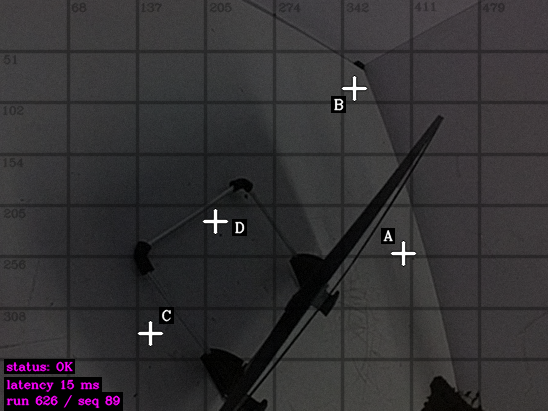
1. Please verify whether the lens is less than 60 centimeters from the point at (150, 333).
yes
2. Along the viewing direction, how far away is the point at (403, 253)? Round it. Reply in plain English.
The depth is 69 centimeters.
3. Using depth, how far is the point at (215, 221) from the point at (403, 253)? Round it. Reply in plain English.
Best guess: 41 centimeters.
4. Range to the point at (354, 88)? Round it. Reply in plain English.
Estimated at 78 centimeters.
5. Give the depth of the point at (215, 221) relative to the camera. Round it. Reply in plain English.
38 centimeters or so.
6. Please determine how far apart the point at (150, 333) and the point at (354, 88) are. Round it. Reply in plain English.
Straight line: 64 centimeters.
